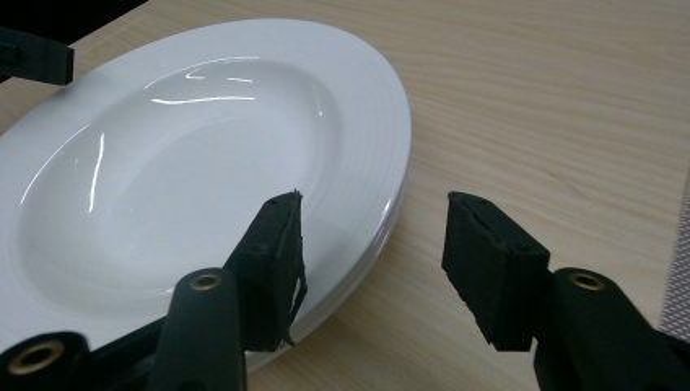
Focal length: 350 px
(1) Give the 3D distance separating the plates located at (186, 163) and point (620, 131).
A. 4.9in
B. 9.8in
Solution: B
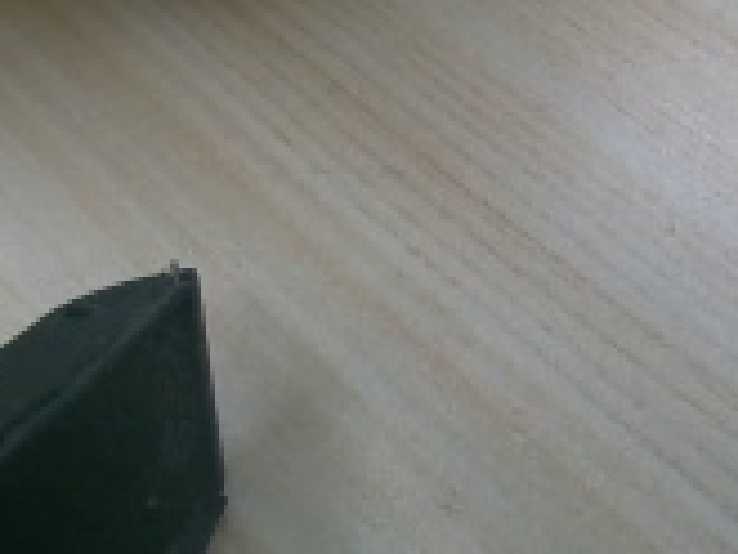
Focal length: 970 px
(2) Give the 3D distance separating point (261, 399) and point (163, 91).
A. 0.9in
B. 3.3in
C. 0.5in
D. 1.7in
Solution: D
